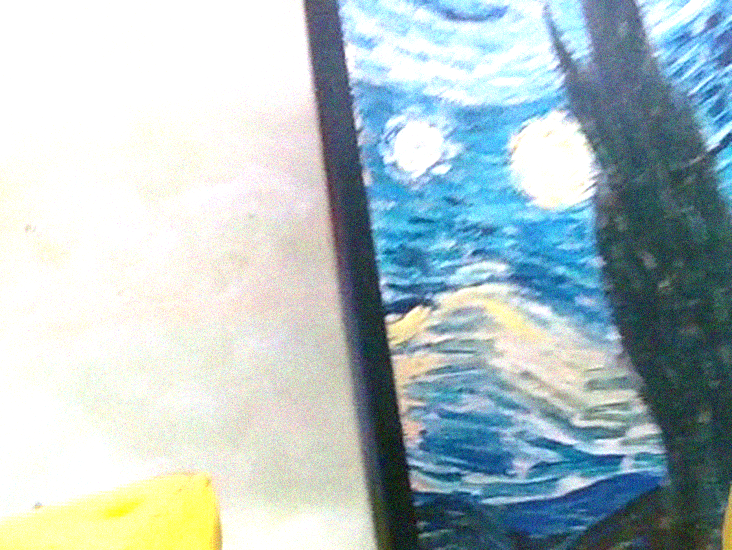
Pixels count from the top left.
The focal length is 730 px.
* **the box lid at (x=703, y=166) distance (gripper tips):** 5.9 cm
